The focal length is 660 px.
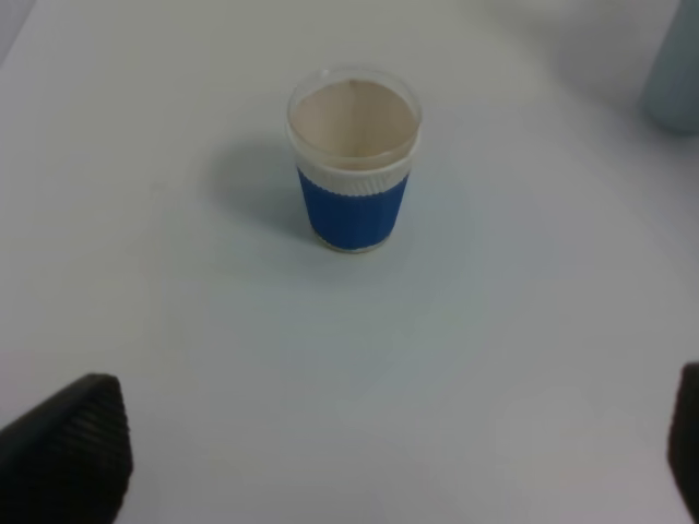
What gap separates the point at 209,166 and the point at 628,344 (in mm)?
297

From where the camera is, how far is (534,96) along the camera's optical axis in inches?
20.54

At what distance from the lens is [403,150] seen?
0.349 m

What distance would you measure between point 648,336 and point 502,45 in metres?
0.287

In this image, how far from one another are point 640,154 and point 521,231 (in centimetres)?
12.2

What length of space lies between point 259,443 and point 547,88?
35.6 cm

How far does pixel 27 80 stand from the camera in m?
0.529

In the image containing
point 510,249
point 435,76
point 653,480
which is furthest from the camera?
point 435,76

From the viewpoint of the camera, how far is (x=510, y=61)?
0.548m

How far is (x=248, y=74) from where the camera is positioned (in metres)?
0.535

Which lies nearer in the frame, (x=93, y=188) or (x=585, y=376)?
(x=585, y=376)

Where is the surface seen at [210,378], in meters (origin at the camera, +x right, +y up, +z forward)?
(-0.077, -0.067, 0.369)

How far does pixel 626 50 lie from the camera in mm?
557

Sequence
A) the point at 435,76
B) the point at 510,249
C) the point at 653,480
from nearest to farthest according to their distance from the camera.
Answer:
the point at 653,480 < the point at 510,249 < the point at 435,76

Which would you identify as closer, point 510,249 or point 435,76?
point 510,249

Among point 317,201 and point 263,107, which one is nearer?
point 317,201

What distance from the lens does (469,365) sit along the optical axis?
0.375 m

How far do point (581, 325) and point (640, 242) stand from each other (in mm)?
82

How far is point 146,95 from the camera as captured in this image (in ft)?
1.701

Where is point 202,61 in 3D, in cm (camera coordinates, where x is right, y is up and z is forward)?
(-11.9, 16.0, 54.4)

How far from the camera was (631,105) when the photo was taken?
0.516 metres

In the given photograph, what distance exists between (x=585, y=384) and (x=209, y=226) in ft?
0.822

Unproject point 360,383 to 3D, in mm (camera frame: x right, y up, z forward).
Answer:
(7, -70, 368)
